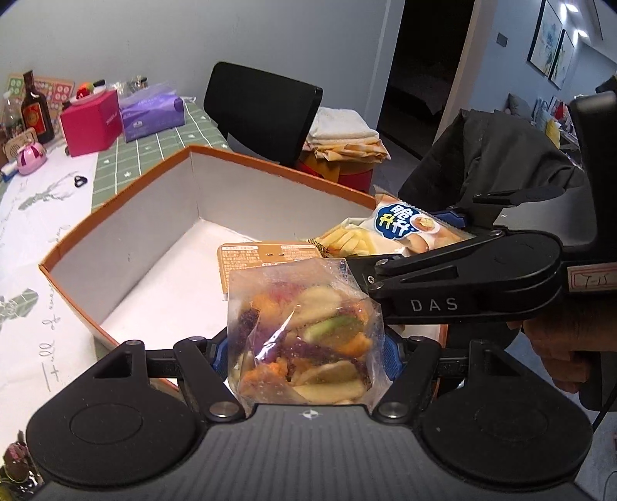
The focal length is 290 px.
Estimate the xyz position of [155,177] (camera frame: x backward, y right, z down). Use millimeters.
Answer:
(-255, -157, -81)

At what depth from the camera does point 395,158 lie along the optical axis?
2168 millimetres

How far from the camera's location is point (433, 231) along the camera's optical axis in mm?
181

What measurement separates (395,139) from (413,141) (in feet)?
0.545

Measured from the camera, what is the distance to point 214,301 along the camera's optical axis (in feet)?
0.939

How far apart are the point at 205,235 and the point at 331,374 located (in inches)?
11.41

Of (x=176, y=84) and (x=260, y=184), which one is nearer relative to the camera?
(x=260, y=184)

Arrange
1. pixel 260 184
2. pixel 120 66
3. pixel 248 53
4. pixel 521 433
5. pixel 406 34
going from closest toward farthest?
pixel 521 433, pixel 260 184, pixel 120 66, pixel 248 53, pixel 406 34

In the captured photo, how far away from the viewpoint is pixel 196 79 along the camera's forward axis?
0.745 meters

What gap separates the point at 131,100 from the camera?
1.582ft

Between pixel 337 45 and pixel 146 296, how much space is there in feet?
3.600

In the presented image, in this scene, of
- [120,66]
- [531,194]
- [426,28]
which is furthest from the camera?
[426,28]

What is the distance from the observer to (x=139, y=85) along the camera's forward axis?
0.604m

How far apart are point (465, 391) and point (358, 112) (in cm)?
135.1

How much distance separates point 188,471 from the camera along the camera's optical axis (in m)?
0.039

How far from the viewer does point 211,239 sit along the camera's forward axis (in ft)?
1.127

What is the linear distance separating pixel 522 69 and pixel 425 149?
51.70 inches

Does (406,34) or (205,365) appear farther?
(406,34)

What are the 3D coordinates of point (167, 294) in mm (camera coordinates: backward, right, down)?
(-282, -153, 40)

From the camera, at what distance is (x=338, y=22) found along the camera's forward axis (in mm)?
816

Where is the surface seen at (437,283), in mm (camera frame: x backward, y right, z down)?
(-101, 48, 10)
